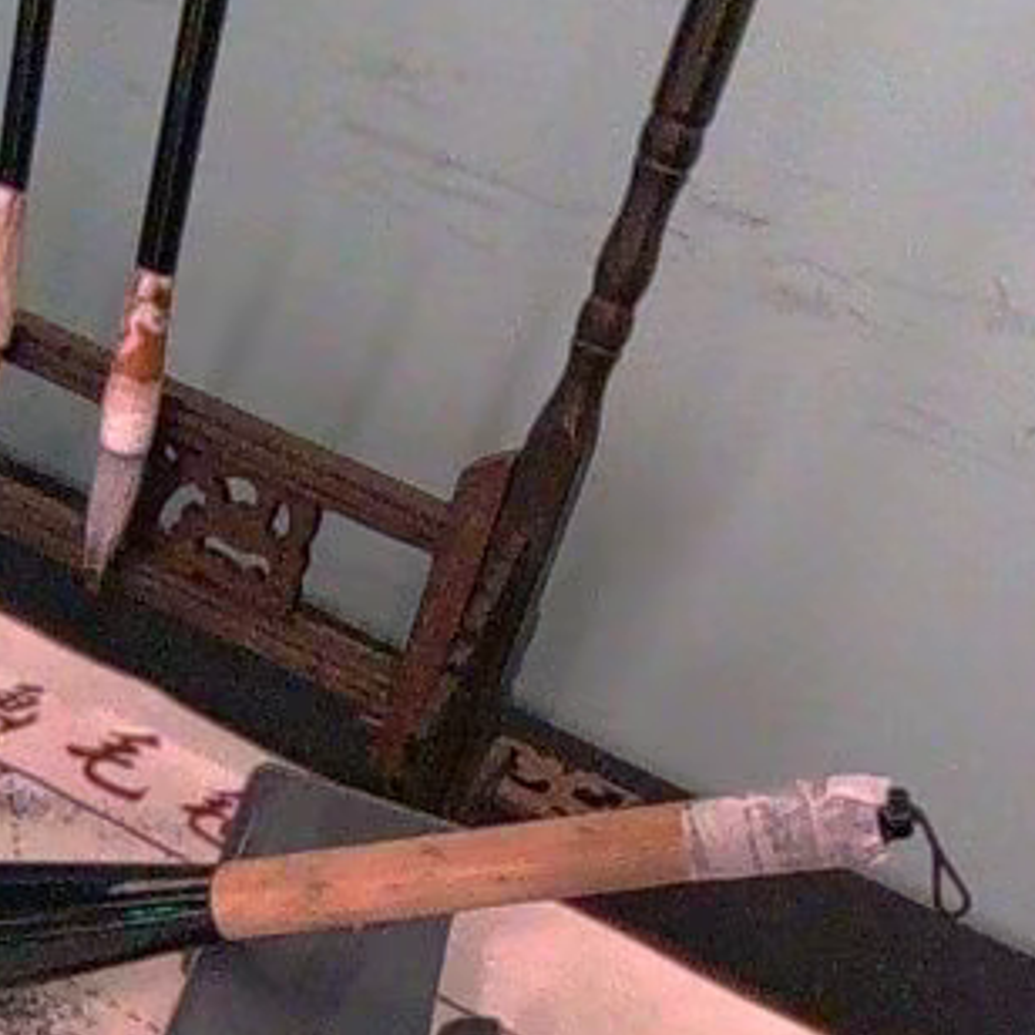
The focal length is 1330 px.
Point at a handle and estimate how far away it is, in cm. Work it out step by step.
Pixel: (808, 824)
Opposite edges: (209, 899), (879, 818)
Size in pixels = √((879 - 209)² + (899 - 818)²) = 675 px
Actual size ≈ 11.2 cm
Depth = focal length · actual size / size in pixels = 1330 · 11.2 / 675 = 22.1 cm
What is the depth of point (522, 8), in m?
0.385
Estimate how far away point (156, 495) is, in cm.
33.2
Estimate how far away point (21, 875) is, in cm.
22.5
